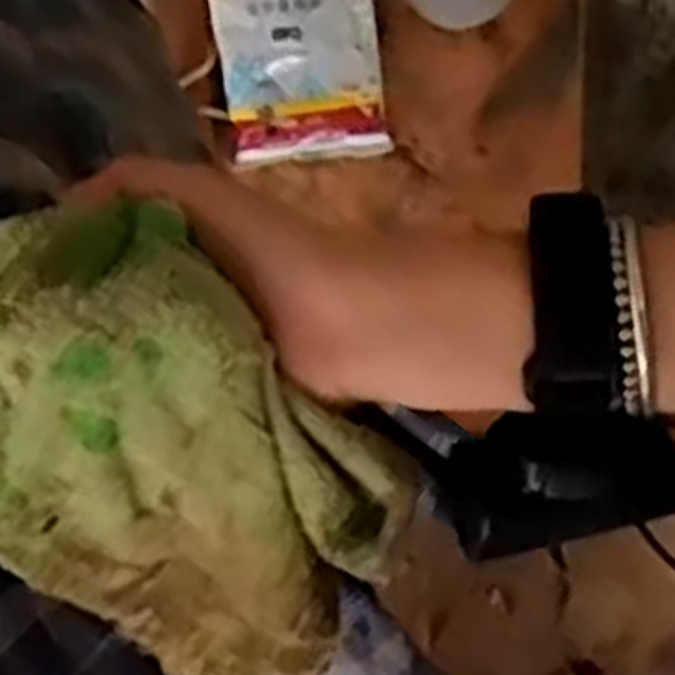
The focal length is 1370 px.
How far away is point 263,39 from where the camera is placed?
3.264ft

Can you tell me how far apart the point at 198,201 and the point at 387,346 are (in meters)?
0.076

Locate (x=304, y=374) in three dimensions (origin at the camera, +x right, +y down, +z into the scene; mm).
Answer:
(-10, 11, 400)

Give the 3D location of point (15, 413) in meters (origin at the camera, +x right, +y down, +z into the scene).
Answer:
(-0.090, 0.021, 0.387)

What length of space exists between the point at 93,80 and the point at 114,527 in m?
0.170

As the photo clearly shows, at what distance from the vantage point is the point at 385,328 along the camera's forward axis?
15.43 inches

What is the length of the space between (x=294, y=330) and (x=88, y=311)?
0.061 m

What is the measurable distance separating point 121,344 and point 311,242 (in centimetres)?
6.4

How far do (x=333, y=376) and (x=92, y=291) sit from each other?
7.3 centimetres

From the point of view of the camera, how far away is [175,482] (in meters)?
0.397

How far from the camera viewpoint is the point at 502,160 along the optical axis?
39.82 inches

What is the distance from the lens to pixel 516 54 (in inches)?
39.70

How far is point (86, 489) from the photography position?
0.400 metres

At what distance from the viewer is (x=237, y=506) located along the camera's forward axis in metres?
0.395

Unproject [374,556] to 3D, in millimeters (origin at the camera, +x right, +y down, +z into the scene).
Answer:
(11, 65, 408)

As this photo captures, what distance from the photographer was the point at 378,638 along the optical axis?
60.9 centimetres

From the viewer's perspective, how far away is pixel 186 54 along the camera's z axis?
3.336 feet

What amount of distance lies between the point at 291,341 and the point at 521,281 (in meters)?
0.069
